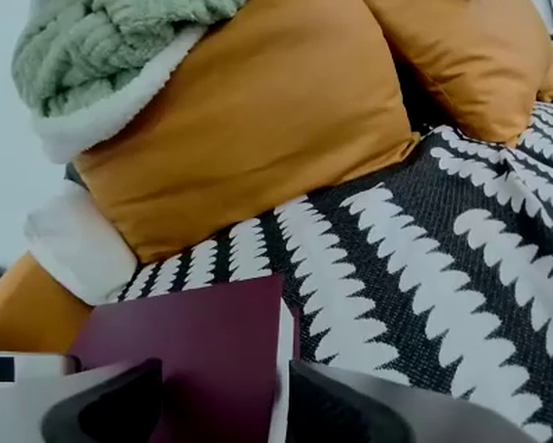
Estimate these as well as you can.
pixel of the book: column 191, row 345
depth to the spot at pixel column 74, row 304 (cm): 25.0
